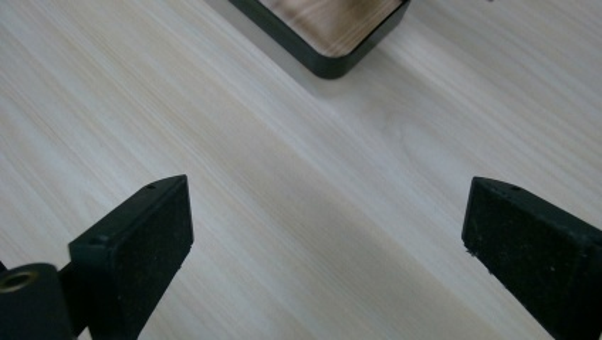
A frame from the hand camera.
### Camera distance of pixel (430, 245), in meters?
0.206 meters.

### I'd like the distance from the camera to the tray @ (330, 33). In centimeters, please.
23.2 centimeters.

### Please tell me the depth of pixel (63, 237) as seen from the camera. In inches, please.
8.1 inches.

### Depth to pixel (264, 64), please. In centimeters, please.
23.7 centimeters.

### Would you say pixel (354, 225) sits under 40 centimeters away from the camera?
Yes.

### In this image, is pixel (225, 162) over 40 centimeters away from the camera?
No.

